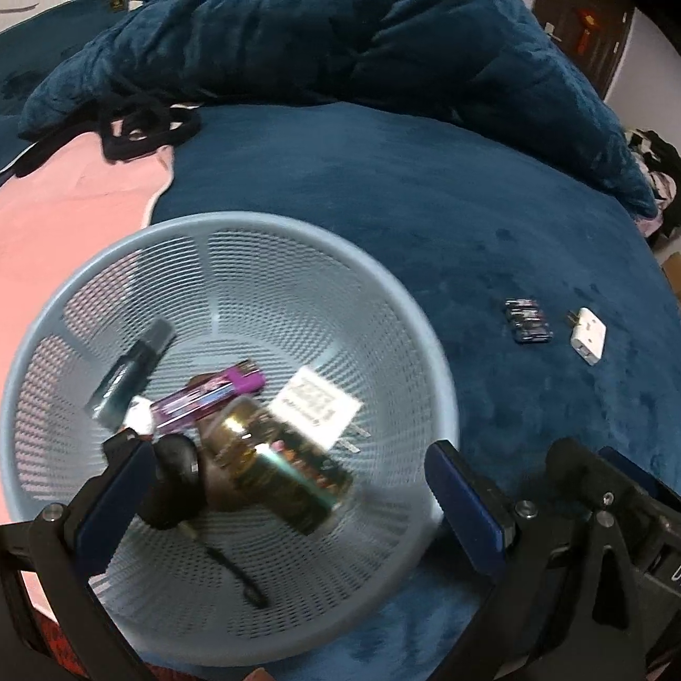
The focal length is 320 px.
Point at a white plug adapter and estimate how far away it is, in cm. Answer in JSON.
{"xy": [316, 408], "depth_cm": 18.9}
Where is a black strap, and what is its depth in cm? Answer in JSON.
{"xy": [148, 126], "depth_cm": 39.9}
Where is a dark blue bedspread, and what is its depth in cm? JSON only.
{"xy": [453, 221], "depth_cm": 32.1}
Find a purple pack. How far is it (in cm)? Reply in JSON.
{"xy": [211, 395], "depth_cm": 19.8}
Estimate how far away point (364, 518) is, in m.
0.163
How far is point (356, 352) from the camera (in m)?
0.214
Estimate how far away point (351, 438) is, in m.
0.203
